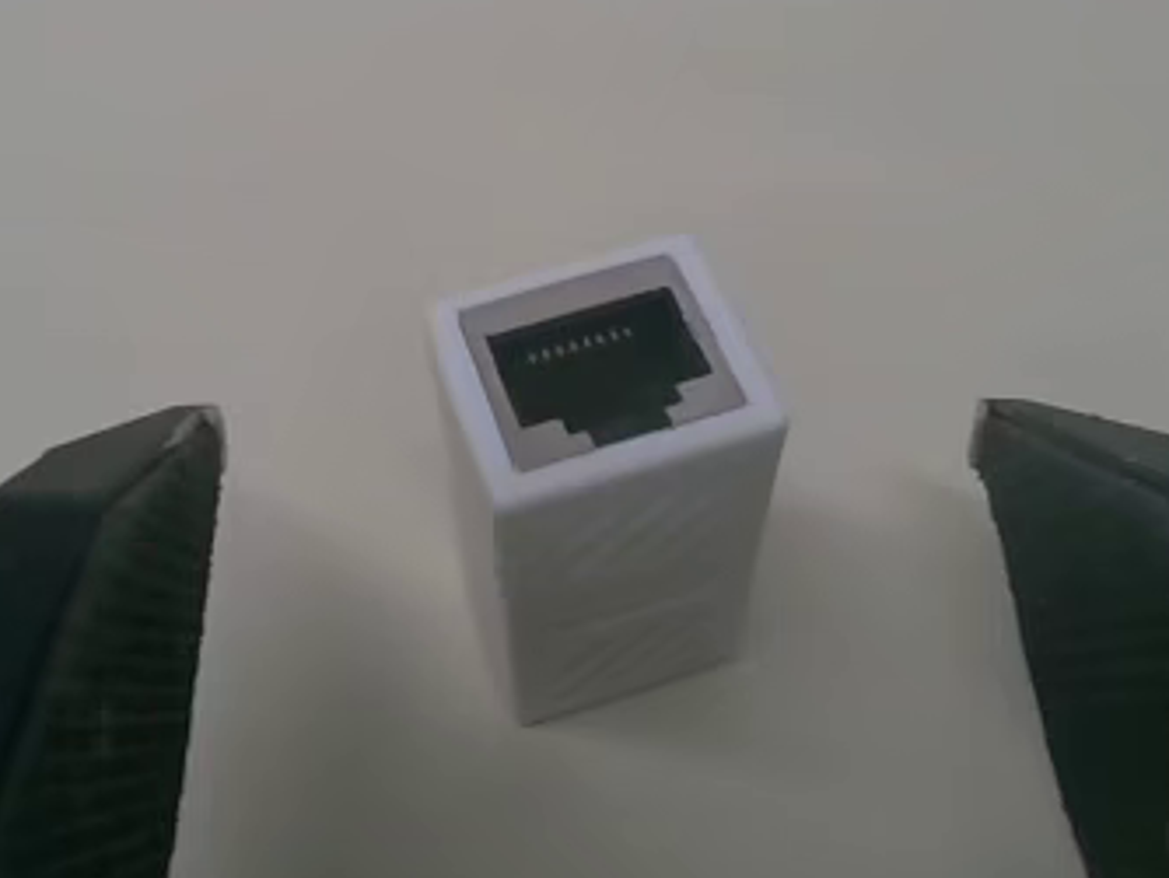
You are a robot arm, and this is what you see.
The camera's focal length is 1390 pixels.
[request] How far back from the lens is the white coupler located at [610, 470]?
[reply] 9 cm
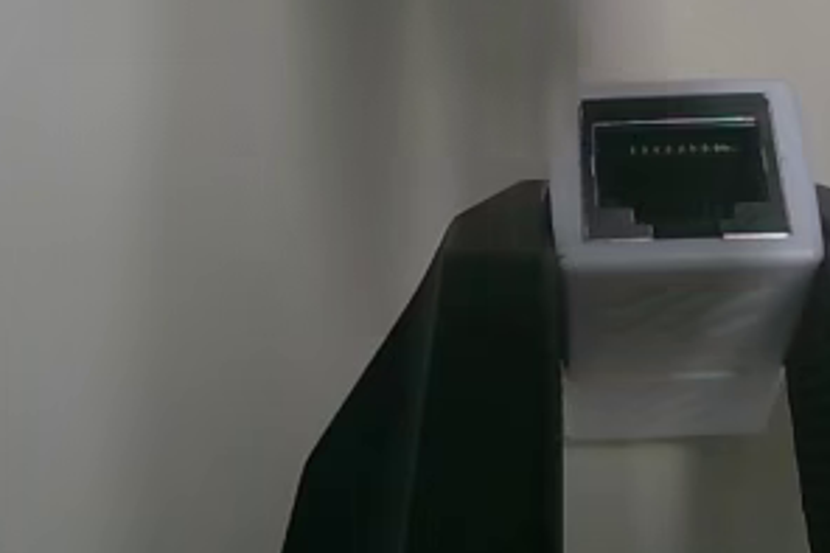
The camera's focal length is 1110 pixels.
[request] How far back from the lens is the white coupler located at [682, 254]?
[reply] 8 cm
